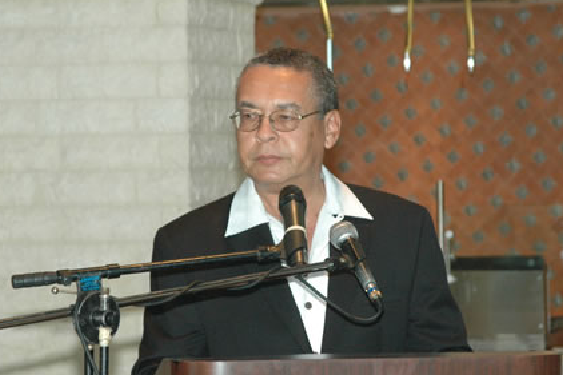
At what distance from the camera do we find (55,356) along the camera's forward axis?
750 centimetres

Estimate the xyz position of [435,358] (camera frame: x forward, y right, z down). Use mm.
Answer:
(3304, 215, 239)

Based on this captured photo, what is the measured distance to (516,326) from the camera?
9735mm

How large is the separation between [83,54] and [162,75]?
10.7 inches

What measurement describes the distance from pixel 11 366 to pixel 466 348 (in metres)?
3.20

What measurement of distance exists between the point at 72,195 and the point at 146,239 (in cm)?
29

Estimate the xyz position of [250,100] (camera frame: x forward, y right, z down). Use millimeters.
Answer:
(4524, -60, -166)

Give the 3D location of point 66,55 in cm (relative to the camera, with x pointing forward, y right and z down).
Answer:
(745, -68, -42)

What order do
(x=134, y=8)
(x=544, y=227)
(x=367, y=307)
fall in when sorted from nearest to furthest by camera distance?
(x=367, y=307)
(x=134, y=8)
(x=544, y=227)

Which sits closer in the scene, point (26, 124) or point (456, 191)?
point (26, 124)

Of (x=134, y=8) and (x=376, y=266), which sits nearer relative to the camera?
(x=376, y=266)

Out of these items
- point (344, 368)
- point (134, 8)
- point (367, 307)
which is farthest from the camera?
point (134, 8)

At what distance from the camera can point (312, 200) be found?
4851 mm

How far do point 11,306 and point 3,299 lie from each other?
1.3 inches

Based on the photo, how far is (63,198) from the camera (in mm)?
7460

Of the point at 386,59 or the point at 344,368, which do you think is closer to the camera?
the point at 344,368

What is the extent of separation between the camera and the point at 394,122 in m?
12.9

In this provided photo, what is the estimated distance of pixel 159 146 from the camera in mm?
7355

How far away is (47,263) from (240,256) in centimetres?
382

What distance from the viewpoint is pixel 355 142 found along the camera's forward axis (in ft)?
42.5

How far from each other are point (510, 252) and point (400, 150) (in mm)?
1724

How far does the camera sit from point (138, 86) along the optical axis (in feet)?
24.2

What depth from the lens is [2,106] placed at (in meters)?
7.51
